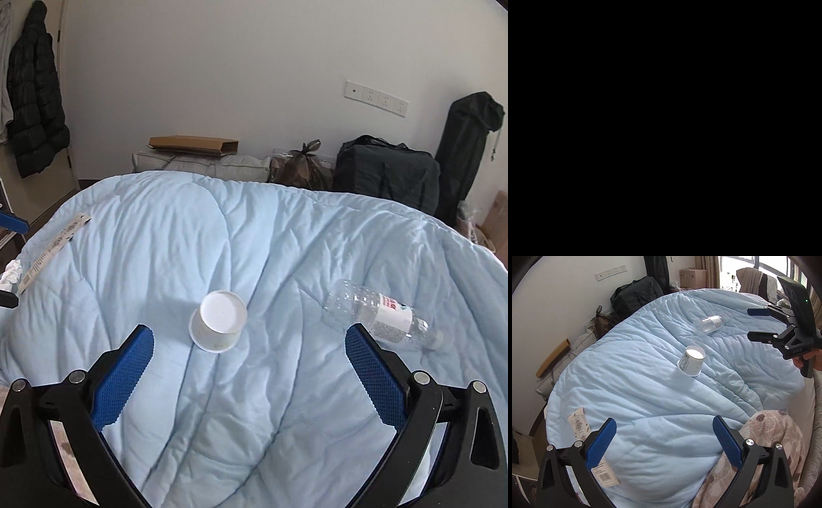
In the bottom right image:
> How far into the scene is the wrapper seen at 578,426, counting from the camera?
Depth: 21.5 centimetres.
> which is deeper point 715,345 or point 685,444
Point 715,345 is the more distant one.
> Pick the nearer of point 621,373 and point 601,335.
Point 621,373 is in front.
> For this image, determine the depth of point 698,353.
It's about 28.0 centimetres away.
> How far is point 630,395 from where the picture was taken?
I'd estimate 24.9 centimetres.
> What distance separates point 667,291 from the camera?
108.4 centimetres or so.
